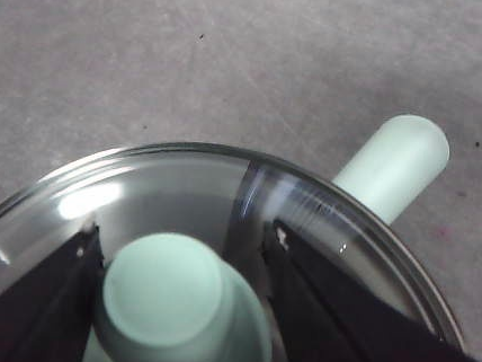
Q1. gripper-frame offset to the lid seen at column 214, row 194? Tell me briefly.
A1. Go 0.4 in right, 0.8 in down and 2.4 in forward.

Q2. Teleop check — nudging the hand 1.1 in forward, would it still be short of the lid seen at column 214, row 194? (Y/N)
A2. Y

